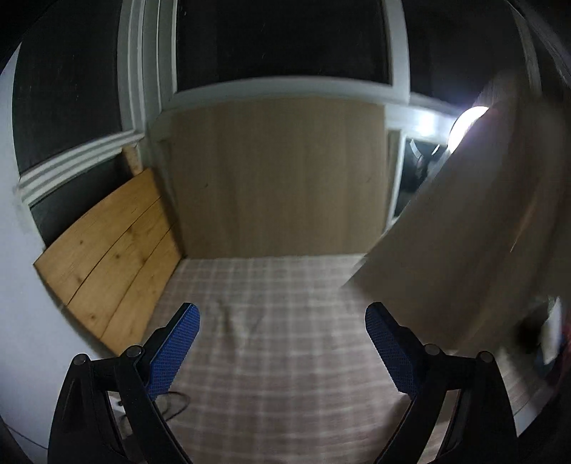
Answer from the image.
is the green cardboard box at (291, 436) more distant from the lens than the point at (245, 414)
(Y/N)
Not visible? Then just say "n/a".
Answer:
n/a
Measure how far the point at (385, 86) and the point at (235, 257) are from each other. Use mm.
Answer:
625
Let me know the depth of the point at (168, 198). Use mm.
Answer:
537
